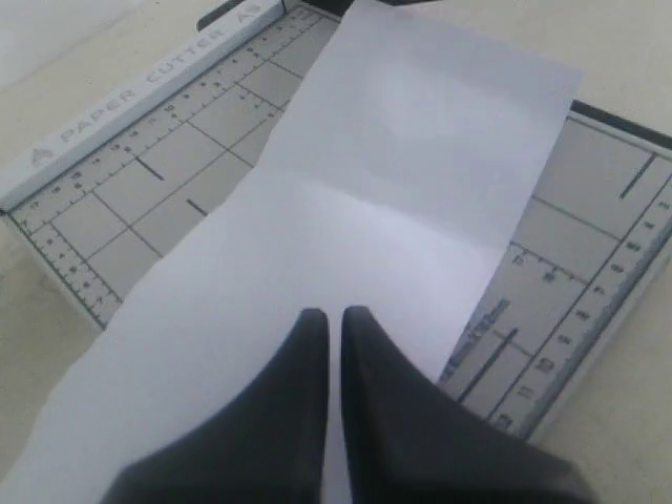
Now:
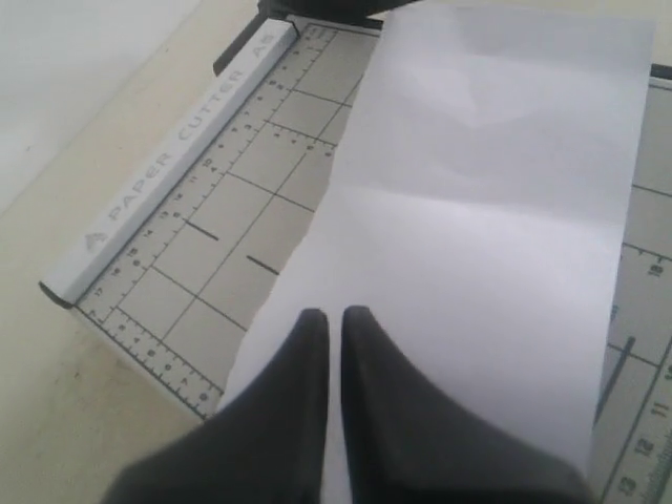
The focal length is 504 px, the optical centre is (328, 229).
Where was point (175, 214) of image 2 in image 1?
[127, 149]
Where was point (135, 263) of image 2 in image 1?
[77, 185]
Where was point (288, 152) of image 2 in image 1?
[250, 115]
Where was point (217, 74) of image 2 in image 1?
[199, 29]
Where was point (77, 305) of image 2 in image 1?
[10, 213]
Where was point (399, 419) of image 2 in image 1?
on the gripper
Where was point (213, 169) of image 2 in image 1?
[174, 115]
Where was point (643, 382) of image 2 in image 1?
[515, 367]
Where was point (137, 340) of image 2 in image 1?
[61, 256]
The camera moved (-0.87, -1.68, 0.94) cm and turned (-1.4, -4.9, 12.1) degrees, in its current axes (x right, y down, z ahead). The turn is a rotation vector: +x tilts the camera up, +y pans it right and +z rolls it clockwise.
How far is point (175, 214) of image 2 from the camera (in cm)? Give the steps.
Match in image 1: (127, 149)
Lens distortion: small
Corrected for the turn = (127, 149) rotated by (1.4, 4.9, -12.1) degrees = (162, 177)
Parallax in y = 177 - 214 = -37 px
Pixels from centre = 177 - 229 = -52 px
Depth = (focal length * move down - pixels from centre * move ahead) / parallax = (504 * (-1.68) - (-52) * 0.94) / (-37) = (-846.72 - (-48.88)) / (-37) = -797.84 / (-37) = 21.6 cm
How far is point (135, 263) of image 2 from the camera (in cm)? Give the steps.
Match in image 1: (77, 185)
Lens distortion: small
Corrected for the turn = (77, 185) rotated by (1.4, 4.9, -12.1) degrees = (123, 222)
Parallax in y = 222 - 263 = -41 px
Pixels from centre = 222 - 229 = -7 px
Depth = (focal length * move down - pixels from centre * move ahead) / parallax = (504 * (-1.68) - (-7) * 0.94) / (-41) = (-846.72 - (-6.58)) / (-41) = -840.14 / (-41) = 20.5 cm
